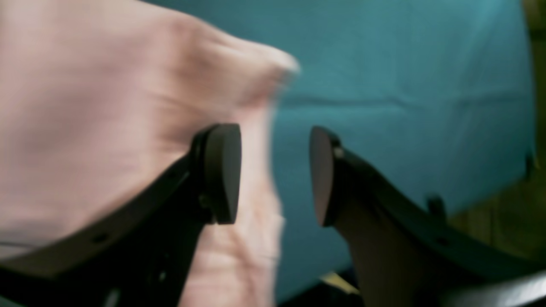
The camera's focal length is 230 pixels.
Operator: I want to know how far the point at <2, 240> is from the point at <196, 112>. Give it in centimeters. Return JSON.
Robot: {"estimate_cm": 10.3}
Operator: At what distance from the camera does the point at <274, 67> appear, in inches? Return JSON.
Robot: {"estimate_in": 5.5}
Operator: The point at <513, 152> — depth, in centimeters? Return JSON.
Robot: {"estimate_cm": 48.7}
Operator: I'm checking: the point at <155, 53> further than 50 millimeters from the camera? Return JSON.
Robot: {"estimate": true}
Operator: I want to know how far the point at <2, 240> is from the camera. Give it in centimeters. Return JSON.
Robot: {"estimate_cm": 10.1}
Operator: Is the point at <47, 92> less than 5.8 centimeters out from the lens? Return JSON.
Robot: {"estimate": false}
